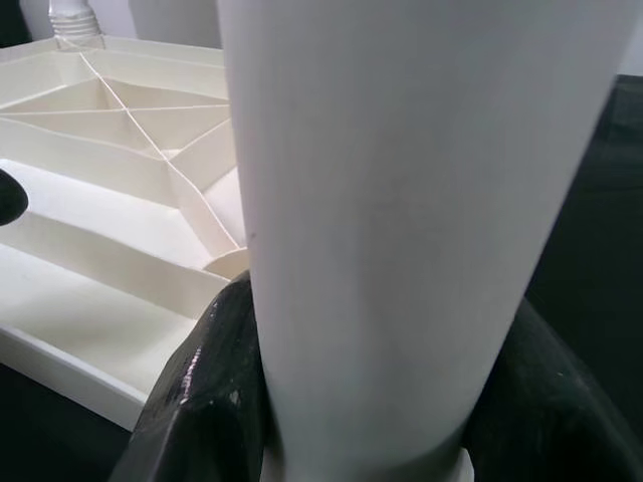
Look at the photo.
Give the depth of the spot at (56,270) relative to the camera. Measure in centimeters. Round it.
Somewhere near 19 centimeters.
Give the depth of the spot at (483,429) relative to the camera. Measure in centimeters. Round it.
Somewhere near 6 centimeters.
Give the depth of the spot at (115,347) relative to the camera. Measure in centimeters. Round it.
Somewhere near 15 centimeters.
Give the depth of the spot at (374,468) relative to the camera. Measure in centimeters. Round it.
Somewhere near 6 centimeters.
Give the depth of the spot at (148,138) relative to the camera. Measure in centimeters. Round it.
Somewhere near 26 centimeters.
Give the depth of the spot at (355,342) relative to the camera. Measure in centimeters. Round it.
Somewhere near 5 centimeters.
